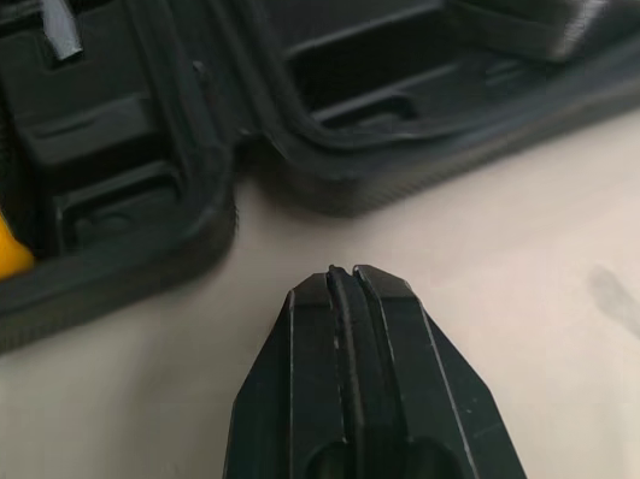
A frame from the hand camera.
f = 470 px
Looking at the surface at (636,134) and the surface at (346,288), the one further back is the surface at (636,134).
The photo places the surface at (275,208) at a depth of 10.3 cm.
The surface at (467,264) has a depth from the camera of 10.0 cm.
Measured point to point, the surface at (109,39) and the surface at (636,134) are 12.0 cm apart.
